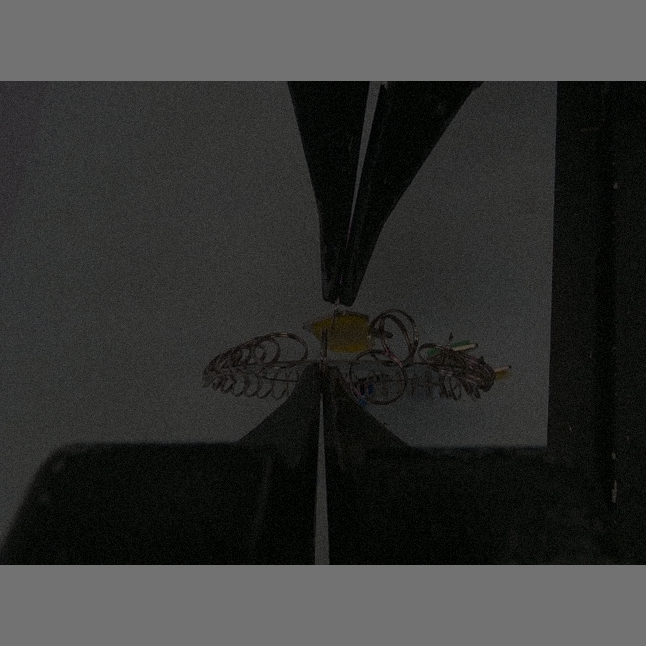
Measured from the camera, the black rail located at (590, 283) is 0.311 m away.
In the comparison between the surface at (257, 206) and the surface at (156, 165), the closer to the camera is the surface at (257, 206).
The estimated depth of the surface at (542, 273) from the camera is 0.323 m.
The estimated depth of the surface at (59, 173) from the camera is 0.561 m.
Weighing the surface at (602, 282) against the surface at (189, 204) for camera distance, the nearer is the surface at (602, 282).
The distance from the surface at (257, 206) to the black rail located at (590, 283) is 0.326 m.
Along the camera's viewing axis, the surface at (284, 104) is 0.450 m out.
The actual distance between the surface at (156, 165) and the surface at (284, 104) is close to 0.182 m.
